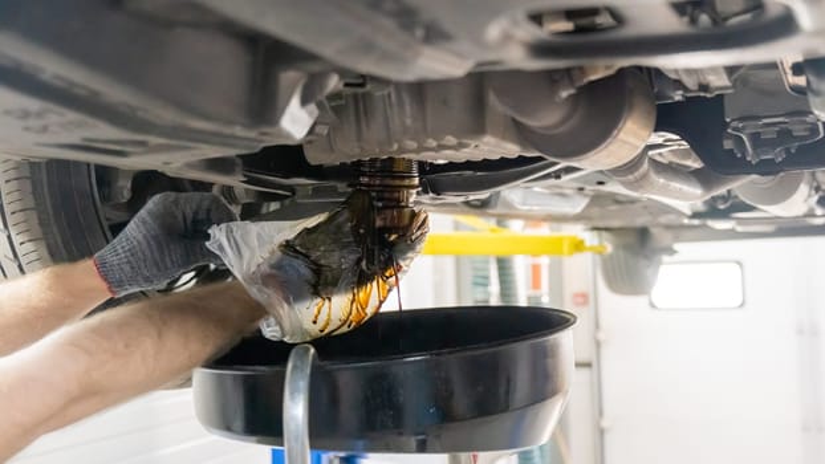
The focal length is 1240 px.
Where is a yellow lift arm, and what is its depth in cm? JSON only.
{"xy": [504, 241], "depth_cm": 313.9}
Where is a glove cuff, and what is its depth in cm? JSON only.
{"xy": [110, 275], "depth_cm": 164.6}
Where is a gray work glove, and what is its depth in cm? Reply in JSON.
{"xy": [162, 241], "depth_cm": 164.6}
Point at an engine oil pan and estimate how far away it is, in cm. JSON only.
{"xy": [406, 383], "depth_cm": 145.4}
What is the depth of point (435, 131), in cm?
139.2
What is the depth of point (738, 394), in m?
4.602
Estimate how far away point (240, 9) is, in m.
1.054
